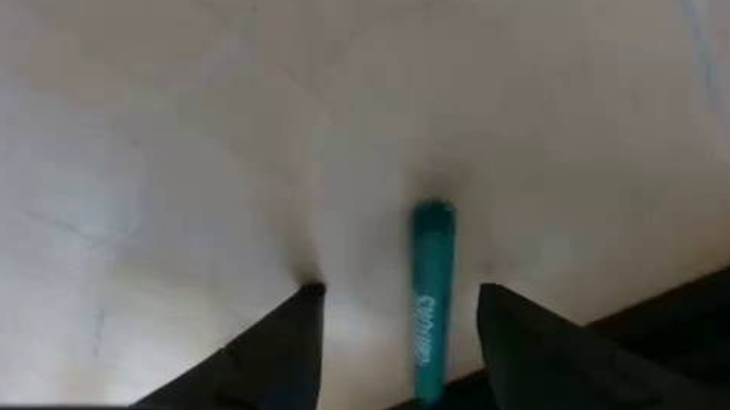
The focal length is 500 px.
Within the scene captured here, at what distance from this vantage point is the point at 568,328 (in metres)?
0.08

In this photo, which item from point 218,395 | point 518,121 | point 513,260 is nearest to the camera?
point 218,395

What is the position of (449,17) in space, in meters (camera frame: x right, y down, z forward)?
(0.011, -0.024, 0.065)

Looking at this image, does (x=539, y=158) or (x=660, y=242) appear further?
(x=660, y=242)

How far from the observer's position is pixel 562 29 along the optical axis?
0.07 metres

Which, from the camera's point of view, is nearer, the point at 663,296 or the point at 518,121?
the point at 518,121

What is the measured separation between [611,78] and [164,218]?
75 mm

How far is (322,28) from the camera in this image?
6.3 cm

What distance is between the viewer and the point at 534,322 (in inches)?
3.31

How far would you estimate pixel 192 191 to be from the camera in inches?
3.16

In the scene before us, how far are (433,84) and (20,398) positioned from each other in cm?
13.2

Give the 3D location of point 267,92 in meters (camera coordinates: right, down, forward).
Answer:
(-0.014, -0.016, 0.069)

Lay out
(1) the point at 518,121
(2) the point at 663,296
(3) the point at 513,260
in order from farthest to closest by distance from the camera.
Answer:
(2) the point at 663,296 > (3) the point at 513,260 > (1) the point at 518,121

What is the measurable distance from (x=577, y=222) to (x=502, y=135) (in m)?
0.03

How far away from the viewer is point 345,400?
0.15 metres

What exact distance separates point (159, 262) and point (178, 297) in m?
0.01

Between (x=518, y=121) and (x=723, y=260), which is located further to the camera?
(x=723, y=260)

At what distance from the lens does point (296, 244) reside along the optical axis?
0.09 meters

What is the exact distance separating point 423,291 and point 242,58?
6.3 centimetres

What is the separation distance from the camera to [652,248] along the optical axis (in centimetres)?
11.3

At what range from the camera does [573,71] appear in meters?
0.07

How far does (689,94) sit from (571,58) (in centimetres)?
2.4

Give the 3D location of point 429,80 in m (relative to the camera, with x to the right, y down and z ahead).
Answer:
(0.009, -0.018, 0.071)
